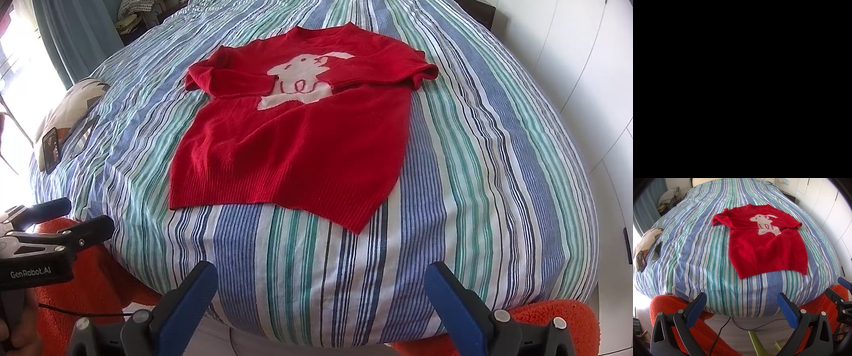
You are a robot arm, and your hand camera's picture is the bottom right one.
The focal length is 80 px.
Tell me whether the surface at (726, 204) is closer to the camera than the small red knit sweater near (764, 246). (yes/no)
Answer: No.
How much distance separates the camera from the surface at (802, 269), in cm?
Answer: Roughly 24.4 cm.
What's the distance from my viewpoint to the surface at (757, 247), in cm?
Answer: Roughly 28.1 cm.
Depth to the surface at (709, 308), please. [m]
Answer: Roughly 0.253 m.
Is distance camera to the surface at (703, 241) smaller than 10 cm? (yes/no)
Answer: No.
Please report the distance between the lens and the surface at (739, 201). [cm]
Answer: Roughly 52.4 cm.
